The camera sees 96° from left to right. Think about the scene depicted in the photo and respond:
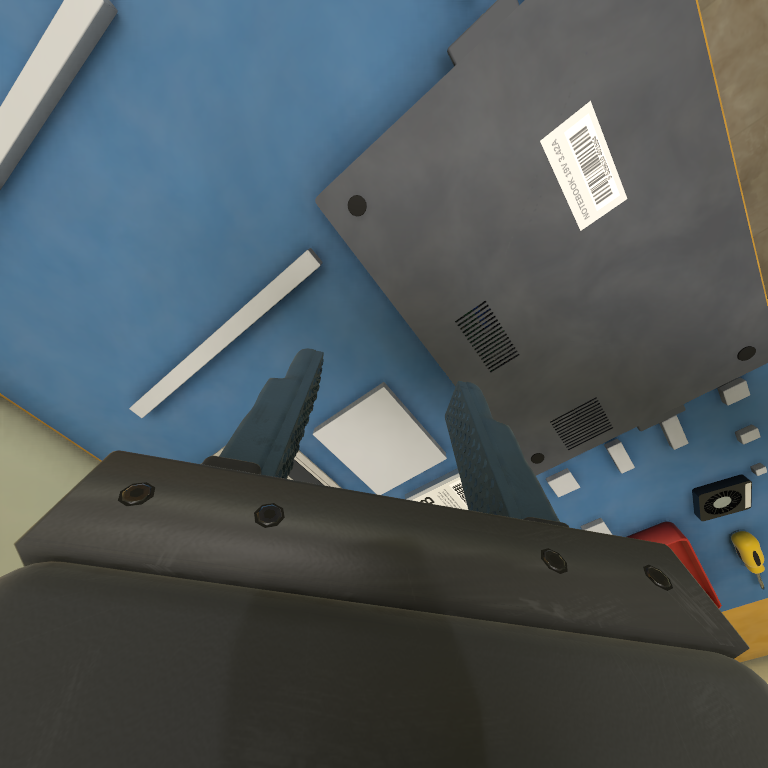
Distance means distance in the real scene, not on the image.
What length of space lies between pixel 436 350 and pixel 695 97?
0.765ft

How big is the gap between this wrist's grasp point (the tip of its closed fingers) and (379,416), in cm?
21.9

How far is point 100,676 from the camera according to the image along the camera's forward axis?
3.5 cm

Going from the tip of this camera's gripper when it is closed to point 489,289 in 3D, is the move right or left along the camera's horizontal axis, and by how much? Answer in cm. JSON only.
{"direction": "right", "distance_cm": 8.4}

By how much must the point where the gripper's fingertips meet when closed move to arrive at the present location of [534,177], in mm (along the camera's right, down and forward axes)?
(104, -146, 90)

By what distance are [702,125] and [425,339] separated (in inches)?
9.08

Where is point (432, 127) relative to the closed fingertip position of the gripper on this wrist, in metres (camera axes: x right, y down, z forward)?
(0.031, -0.171, 0.076)

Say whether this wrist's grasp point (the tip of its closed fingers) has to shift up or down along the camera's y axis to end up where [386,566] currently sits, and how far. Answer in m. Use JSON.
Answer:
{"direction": "down", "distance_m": 0.028}

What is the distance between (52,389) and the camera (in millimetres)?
369

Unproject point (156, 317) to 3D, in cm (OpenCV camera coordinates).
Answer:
(-21.7, -6.4, 32.9)

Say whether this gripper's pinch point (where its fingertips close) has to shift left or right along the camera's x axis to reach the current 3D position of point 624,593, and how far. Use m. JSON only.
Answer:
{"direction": "right", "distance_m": 0.040}

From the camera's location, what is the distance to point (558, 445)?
0.358 m

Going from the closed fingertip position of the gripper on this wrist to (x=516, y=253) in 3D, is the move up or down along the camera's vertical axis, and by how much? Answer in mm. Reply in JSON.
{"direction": "up", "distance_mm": 102}

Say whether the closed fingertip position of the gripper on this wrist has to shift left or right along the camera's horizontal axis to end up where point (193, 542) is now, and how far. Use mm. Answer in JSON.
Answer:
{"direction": "left", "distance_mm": 29}

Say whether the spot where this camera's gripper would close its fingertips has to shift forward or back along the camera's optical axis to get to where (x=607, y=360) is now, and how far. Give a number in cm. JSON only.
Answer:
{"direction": "forward", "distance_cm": 15.8}

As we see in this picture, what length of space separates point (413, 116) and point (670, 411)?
348 millimetres

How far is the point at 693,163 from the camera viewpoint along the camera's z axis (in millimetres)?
238

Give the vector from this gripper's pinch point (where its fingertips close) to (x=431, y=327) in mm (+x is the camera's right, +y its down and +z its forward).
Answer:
(39, -49, 144)

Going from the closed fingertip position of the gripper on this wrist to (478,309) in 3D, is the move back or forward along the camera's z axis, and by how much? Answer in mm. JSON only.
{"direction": "forward", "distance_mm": 136}

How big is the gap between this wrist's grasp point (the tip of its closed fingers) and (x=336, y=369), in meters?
0.209
